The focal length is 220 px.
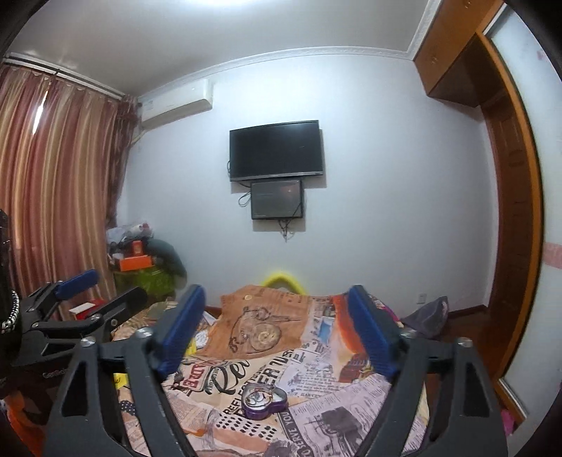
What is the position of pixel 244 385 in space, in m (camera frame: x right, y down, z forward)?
(-0.073, 0.382, 0.443)

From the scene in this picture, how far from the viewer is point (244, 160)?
1647 millimetres

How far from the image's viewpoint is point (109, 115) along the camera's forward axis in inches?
63.11

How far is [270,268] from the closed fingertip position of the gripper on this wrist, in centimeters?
163.7

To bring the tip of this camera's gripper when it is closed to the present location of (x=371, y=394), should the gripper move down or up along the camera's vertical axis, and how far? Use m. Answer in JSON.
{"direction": "down", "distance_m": 0.336}

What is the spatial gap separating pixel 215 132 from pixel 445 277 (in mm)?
2420

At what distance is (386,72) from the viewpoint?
1.380 m

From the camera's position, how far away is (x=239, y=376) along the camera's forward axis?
0.500m

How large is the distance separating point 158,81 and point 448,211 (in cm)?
313.7

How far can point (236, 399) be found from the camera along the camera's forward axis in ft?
1.293

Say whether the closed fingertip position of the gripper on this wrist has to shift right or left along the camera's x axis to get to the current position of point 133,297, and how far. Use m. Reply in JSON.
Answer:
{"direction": "left", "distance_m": 0.102}

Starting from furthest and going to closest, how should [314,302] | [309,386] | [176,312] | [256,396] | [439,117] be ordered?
[439,117] → [314,302] → [309,386] → [256,396] → [176,312]

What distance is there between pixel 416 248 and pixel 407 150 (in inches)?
31.08

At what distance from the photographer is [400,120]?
1.416 m

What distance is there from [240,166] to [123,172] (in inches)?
57.62

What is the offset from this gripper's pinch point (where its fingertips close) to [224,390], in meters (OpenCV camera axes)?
(-0.124, 0.361, 0.303)

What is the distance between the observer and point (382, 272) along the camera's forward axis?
1.559 metres

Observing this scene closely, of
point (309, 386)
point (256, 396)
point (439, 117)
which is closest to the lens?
point (256, 396)

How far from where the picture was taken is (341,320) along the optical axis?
86.8cm

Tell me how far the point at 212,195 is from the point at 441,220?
197.2 centimetres

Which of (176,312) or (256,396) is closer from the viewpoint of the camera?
(176,312)

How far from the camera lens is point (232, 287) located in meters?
1.830

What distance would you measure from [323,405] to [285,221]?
1.414 meters

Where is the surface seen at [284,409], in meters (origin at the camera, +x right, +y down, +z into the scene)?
(0.024, 0.385, 0.357)

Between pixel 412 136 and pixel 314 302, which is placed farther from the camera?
pixel 412 136

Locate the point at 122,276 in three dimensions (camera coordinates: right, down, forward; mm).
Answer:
(-1309, 384, 1527)

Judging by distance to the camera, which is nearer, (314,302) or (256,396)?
(256,396)
